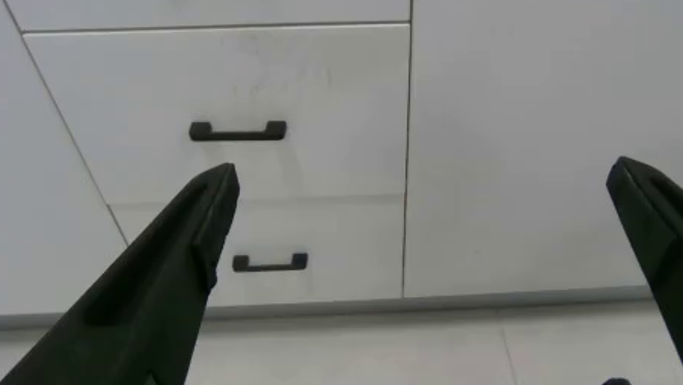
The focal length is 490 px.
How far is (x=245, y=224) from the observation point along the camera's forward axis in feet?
2.13

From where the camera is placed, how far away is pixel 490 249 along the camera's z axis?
680 mm

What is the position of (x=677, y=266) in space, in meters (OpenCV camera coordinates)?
(0.070, 0.015, 0.094)

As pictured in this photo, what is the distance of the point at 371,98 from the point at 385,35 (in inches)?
2.81

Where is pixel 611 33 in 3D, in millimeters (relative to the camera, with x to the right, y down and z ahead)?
(278, -164, 478)

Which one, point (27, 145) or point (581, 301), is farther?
point (581, 301)

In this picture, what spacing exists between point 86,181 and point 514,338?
0.67 m

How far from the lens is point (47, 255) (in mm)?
689

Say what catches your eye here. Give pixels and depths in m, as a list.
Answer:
- drawers (235, 130): 0.562 m

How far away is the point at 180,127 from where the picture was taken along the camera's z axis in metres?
0.56

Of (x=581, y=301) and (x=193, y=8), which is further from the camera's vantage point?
(x=581, y=301)

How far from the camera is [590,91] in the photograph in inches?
20.46

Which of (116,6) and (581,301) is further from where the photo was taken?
(581,301)

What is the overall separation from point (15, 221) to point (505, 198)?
61.7 centimetres

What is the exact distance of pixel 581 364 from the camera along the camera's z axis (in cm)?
74.9

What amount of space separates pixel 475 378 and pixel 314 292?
0.952ft

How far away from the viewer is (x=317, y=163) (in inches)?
23.16

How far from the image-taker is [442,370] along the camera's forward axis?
763 millimetres
